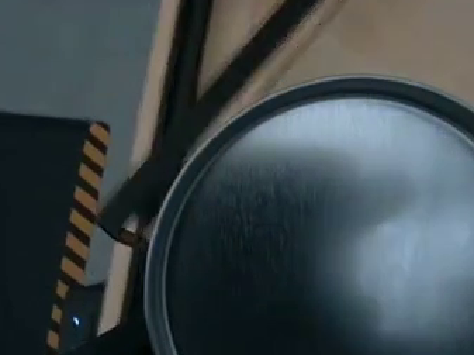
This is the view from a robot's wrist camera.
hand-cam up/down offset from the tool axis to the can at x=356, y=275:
Up 24 mm.
